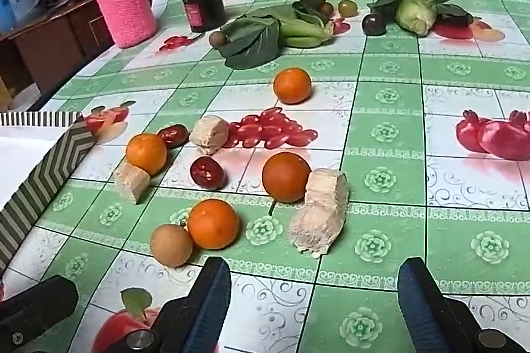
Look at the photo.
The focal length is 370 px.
For a person standing where the camera is and facing the same way, which hand, left or right, is farther from the dark round fruit located at (x=373, y=24)? Answer: Left
After rotating the photo 90 degrees counterclockwise, is the orange located at (x=211, y=224) higher or lower than the dark round fruit located at (x=373, y=24)? Answer: Lower
Relative to the dark round fruit located at (x=373, y=24), does the orange located at (x=211, y=224) belong to the foreground or the background of the shot? Answer: The foreground
Flicking between left and right images of a stereo camera here, which would appear to jump more: the dark round fruit located at (x=373, y=24) or the orange located at (x=211, y=224)? Answer: The orange
